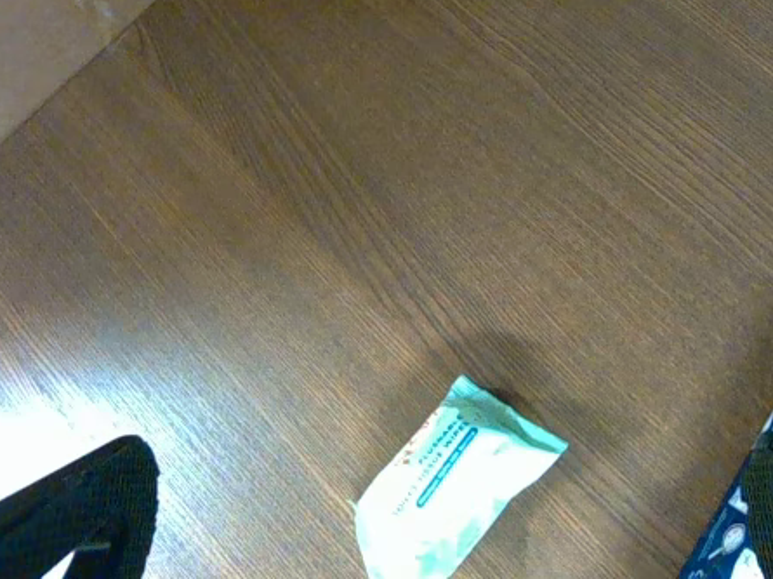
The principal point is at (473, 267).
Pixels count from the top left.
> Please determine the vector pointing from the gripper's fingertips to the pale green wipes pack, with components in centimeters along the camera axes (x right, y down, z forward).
(0.3, 6.2, 19.3)
